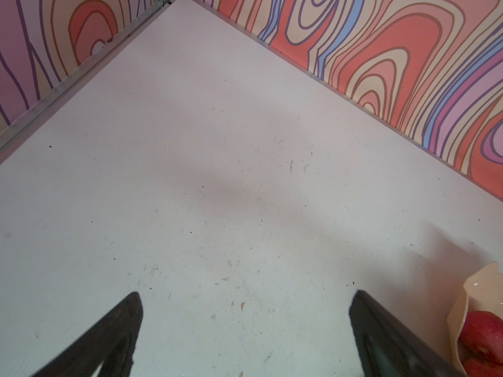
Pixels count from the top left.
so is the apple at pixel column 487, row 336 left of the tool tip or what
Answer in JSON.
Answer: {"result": false}
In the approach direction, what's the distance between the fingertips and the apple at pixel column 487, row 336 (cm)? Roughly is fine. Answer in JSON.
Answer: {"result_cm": 10}
